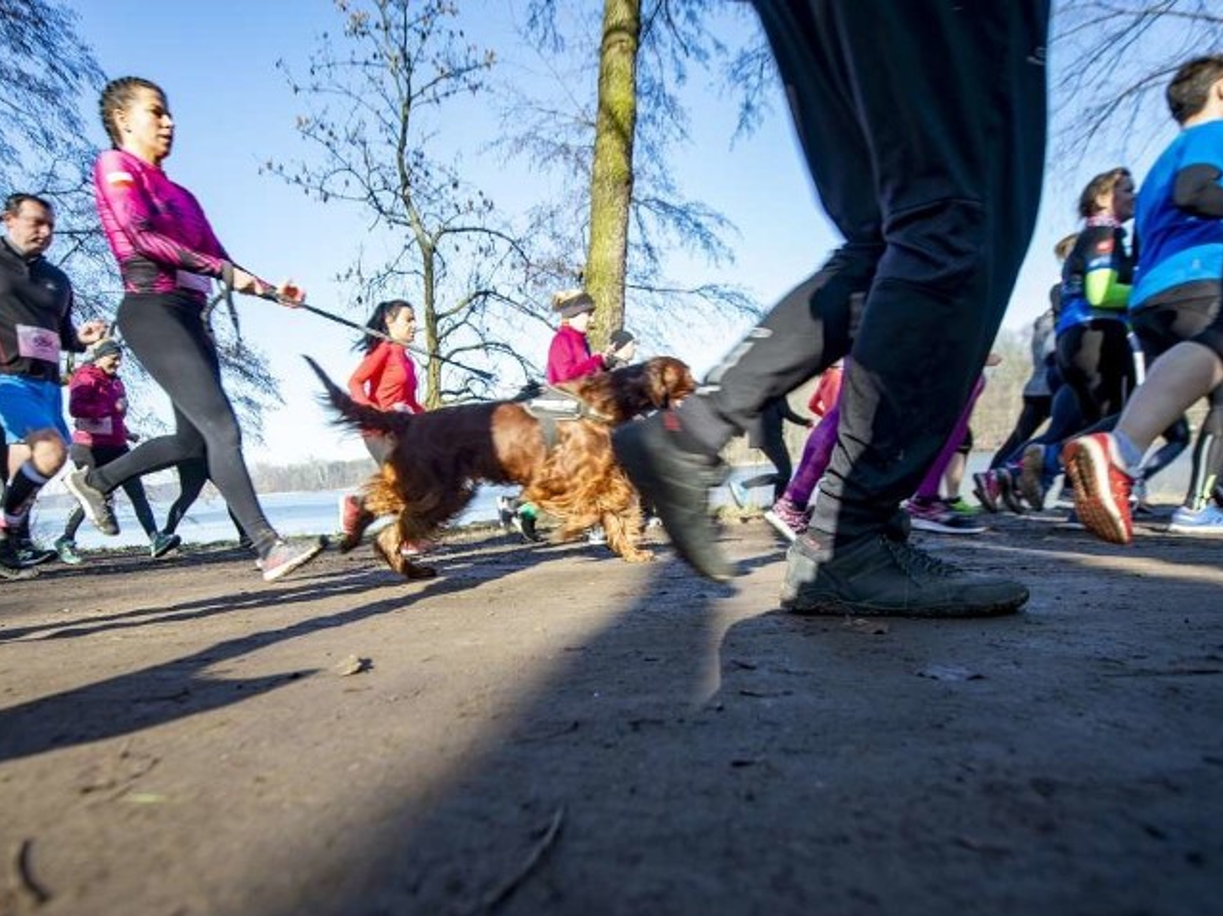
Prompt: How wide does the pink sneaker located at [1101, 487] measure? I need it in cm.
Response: 12 cm

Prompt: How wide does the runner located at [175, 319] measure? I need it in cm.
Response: 48 cm

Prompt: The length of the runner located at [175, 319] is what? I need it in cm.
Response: 141 cm

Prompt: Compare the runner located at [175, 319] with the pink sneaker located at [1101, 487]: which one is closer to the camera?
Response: The pink sneaker

